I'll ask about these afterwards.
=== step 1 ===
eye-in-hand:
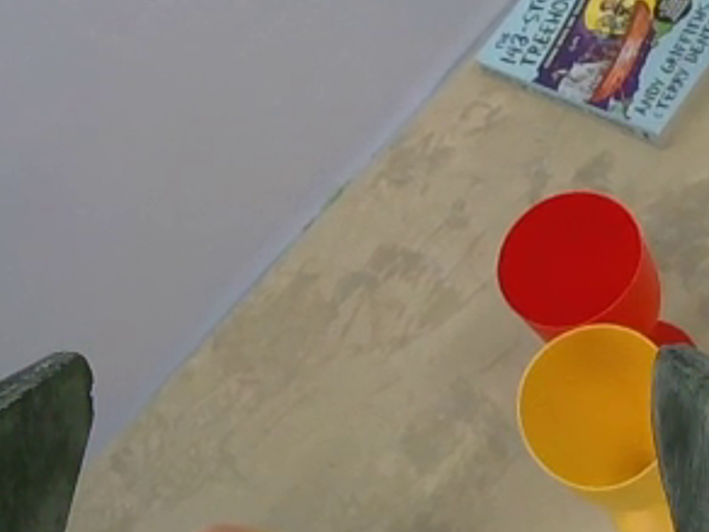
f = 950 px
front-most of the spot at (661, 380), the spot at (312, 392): the spot at (661, 380)
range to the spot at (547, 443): 49 cm
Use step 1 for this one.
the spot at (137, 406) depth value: 84 cm
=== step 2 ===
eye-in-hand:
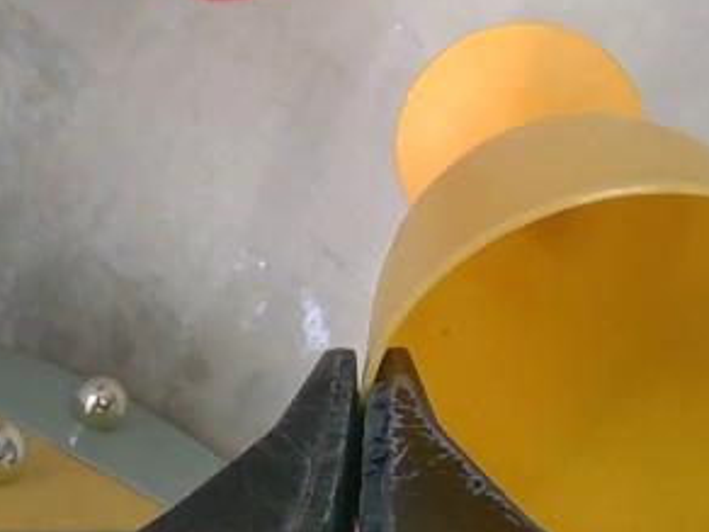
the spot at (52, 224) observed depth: 47 cm
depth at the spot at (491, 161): 16 cm
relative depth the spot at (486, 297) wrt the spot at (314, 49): -24 cm
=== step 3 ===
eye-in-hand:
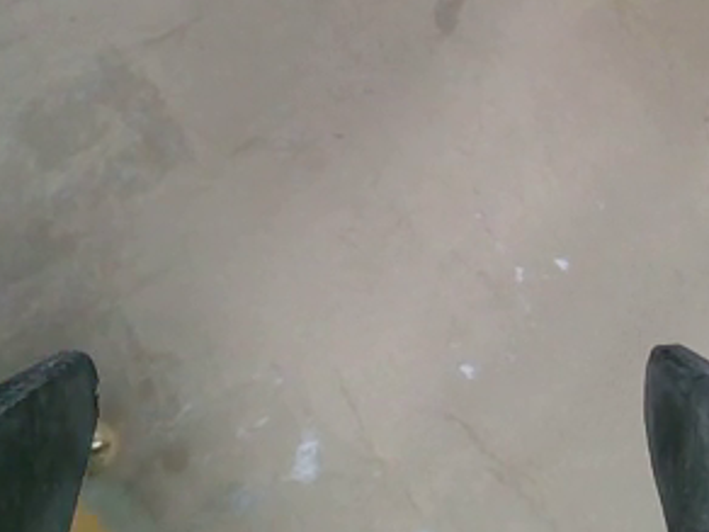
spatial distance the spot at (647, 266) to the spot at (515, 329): 7 cm
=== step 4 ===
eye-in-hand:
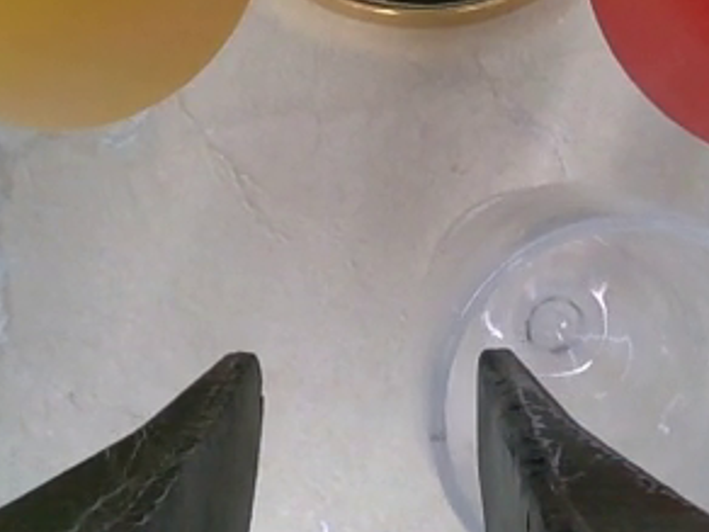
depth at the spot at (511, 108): 31 cm
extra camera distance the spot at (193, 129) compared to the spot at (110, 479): 22 cm
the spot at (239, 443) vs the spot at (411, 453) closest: the spot at (239, 443)
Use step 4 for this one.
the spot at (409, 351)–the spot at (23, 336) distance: 13 cm
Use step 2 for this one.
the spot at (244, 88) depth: 45 cm
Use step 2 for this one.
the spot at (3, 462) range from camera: 33 cm
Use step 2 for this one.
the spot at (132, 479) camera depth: 37 cm
